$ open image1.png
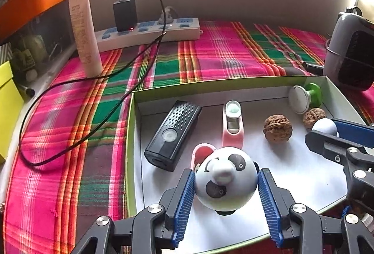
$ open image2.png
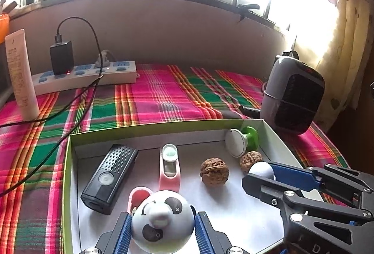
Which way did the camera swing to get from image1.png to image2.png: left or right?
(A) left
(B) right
(B)
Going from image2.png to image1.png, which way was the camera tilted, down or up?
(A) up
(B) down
(B)
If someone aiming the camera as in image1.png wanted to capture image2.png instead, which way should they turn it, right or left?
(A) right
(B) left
(A)
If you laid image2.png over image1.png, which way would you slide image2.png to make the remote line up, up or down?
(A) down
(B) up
(B)
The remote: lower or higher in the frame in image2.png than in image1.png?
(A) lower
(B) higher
(A)
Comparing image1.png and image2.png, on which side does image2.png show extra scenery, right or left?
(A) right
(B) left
(A)
